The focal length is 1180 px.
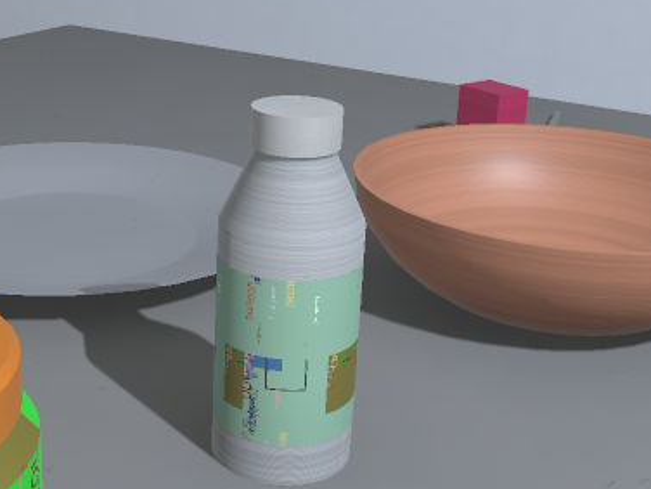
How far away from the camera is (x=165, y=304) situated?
0.541m

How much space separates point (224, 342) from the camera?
1.307 ft

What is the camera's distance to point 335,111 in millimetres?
379

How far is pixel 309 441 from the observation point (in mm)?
401

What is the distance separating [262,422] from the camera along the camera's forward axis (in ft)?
1.304

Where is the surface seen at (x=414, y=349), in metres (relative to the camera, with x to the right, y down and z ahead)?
(0.038, 0.045, 0.513)

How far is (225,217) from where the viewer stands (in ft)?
1.270

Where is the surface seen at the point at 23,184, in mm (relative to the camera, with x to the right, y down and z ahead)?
(-175, -34, 670)

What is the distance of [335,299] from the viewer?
1.268 ft

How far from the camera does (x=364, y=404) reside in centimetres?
46.3

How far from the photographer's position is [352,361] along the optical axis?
1.330ft
